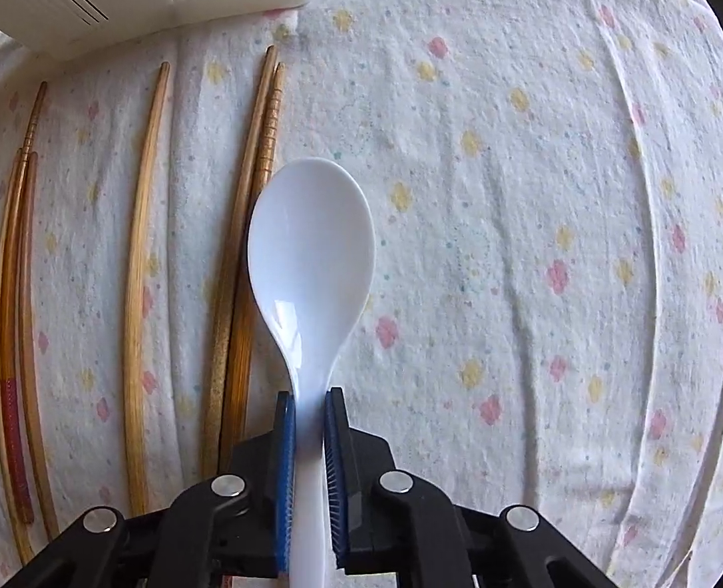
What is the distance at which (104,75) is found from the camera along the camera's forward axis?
137 mm

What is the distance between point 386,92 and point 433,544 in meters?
0.133

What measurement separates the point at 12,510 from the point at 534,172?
11.48 inches

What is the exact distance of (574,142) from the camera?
0.420ft

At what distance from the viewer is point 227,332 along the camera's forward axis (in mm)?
132

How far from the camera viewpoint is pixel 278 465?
0.088 m

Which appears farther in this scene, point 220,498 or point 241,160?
point 241,160

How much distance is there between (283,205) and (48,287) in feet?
0.368

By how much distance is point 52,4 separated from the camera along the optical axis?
9.4 centimetres

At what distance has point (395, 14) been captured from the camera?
13.1cm

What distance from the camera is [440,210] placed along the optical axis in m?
0.131

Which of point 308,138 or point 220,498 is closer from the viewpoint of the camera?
point 220,498

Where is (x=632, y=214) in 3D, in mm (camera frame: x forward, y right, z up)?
(126, 102, 29)

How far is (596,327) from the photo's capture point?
12.8cm

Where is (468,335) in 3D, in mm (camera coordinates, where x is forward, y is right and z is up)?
(130, 35, -13)

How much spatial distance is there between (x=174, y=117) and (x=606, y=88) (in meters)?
0.170

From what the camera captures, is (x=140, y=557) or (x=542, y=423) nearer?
(x=140, y=557)

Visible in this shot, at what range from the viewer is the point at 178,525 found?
0.062 meters

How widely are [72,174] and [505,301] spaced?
0.178 meters

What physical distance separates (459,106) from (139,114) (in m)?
0.123

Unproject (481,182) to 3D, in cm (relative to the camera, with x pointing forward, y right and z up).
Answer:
(13.0, 4.1, 3.7)
